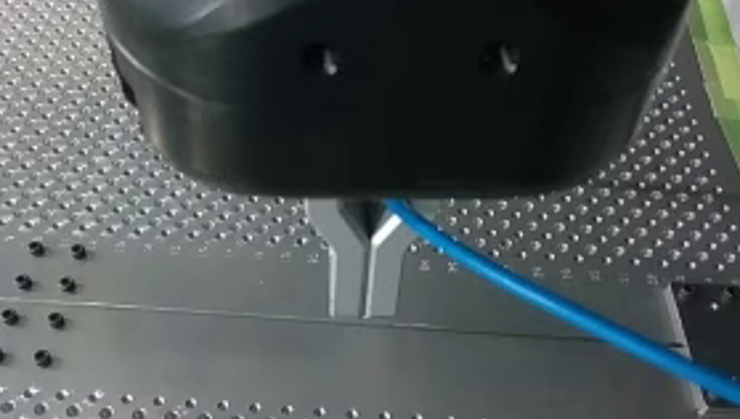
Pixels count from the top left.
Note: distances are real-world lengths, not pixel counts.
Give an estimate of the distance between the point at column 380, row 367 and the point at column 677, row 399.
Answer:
18.7 cm
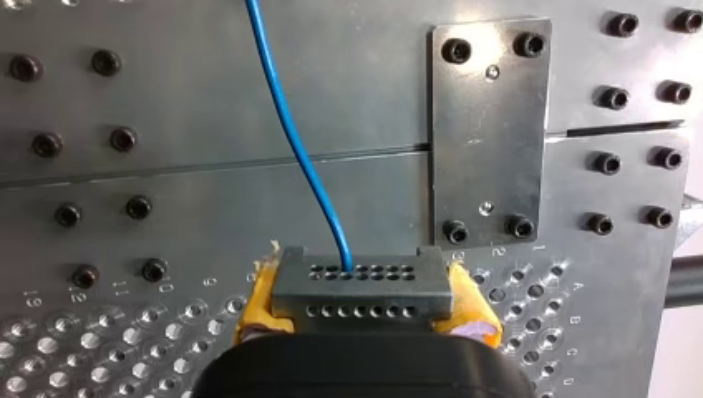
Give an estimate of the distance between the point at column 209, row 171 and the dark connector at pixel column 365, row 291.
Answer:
12.8 cm
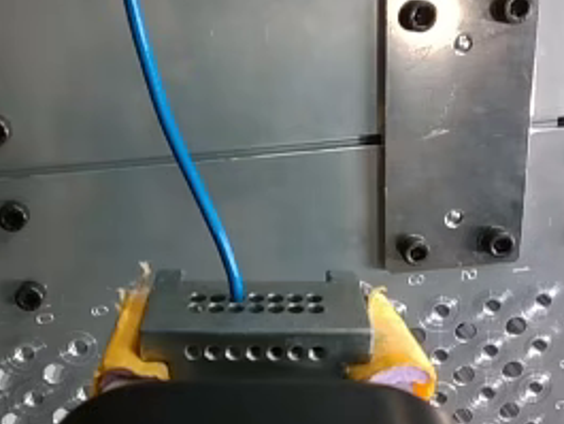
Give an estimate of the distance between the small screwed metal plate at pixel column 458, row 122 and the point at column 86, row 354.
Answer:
16.0 cm
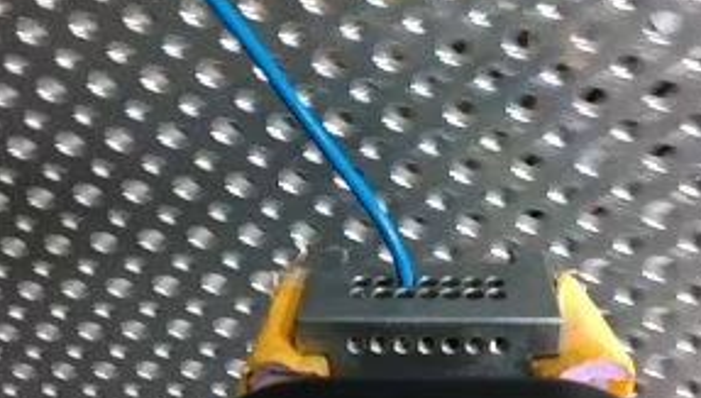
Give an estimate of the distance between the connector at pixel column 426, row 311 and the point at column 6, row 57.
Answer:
20.1 cm
